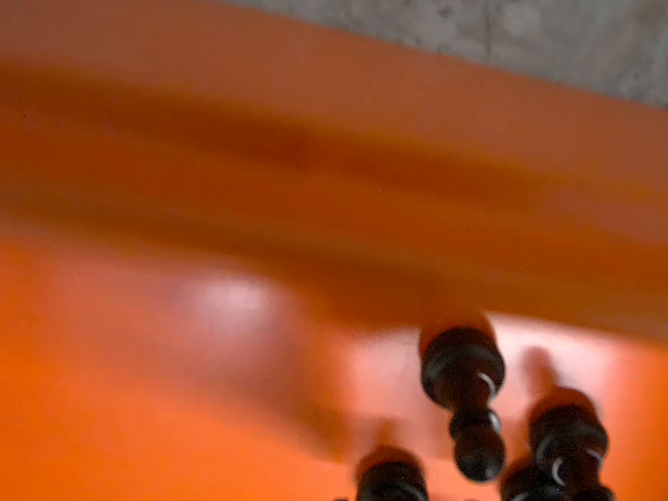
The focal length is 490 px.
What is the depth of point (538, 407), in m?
0.098
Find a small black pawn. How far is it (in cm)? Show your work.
Position in the image: (463, 364)
Edges: (463, 327), (463, 474)
Apparent size = 474 - 327 = 147 px
Real size ≈ 2.3 cm
Depth = focal length · real size / apparent size = 490 · 2.3 / 147 = 7.7 cm
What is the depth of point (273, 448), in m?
0.100
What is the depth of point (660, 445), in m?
0.104
